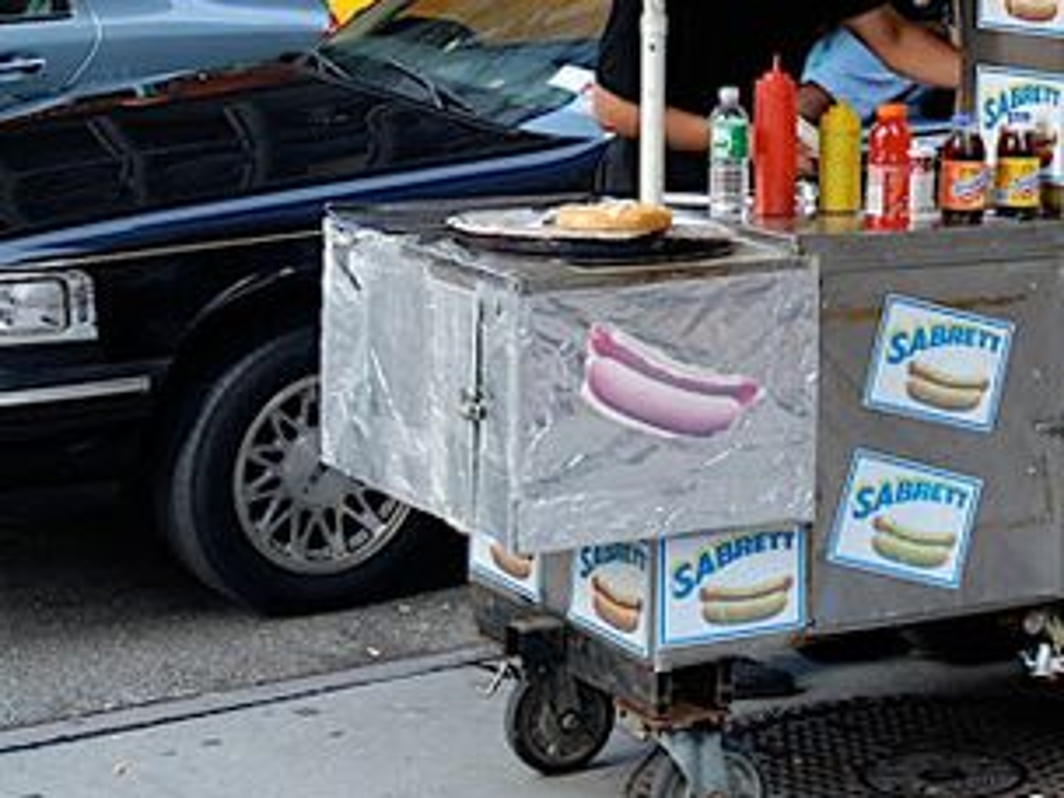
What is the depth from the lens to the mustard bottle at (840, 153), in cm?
491.4
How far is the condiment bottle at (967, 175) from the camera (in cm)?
493.0
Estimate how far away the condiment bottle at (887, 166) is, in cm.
487.9
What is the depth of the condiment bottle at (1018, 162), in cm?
498.8
